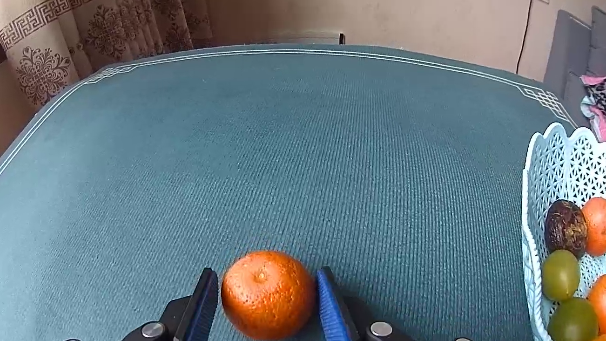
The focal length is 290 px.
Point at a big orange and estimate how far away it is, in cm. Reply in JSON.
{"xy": [266, 288], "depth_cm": 10.7}
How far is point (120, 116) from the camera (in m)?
0.269
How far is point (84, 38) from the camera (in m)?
0.500
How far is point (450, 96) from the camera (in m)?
0.233
